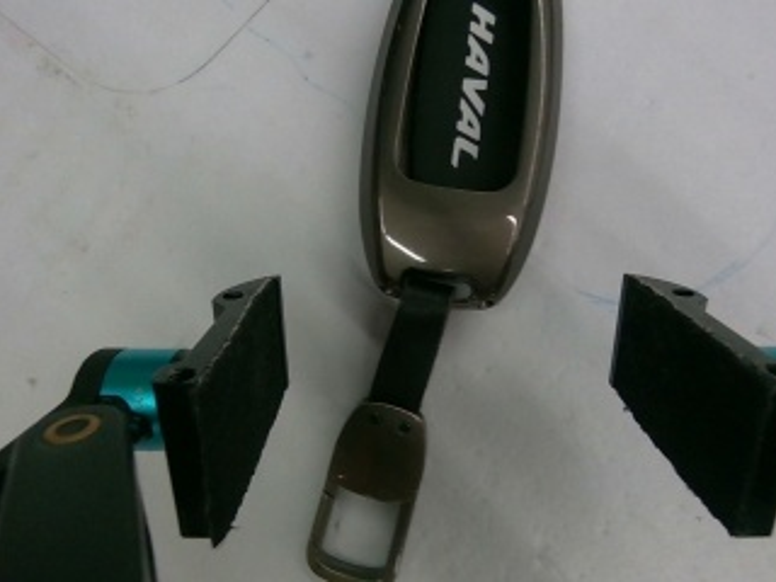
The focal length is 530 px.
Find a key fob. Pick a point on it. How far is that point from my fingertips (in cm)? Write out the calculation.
Where the fingertips would meet: at (436, 321), depth ≈ 11.2 cm
Key fob: at (464, 98), depth ≈ 11.0 cm
Ahead = object depth - fingertip depth = 11.0 - 11.2 = -0.2 cm
Right of the fingertips ≈ 0.6 cm
Down from the fingertips ≈ -4.7 cm
Total distance = sqrt(ahead^2 + right^2 + down^2) = sqrt((-0.2)^2 + 0.6^2 + (-4.7)^2) = 4.7 cm
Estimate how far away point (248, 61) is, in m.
0.13
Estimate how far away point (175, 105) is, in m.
0.13
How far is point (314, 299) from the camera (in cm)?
12.6
